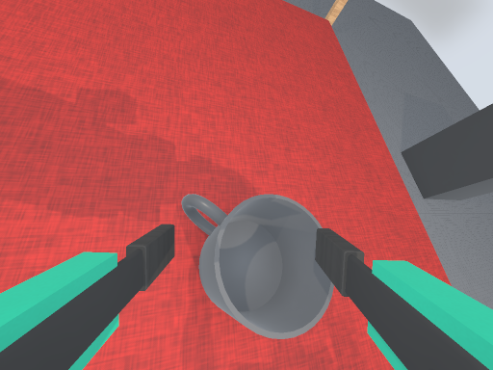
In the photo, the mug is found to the right of the gripper.
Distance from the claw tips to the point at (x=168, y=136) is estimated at 163 millimetres.
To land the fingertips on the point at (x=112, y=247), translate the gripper 115 millimetres to the left, 15 millimetres down and 28 millimetres forward.
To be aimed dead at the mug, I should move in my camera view down.
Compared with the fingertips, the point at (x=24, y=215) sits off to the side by 178 millimetres to the left.
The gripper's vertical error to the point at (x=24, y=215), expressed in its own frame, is 15 millimetres up.
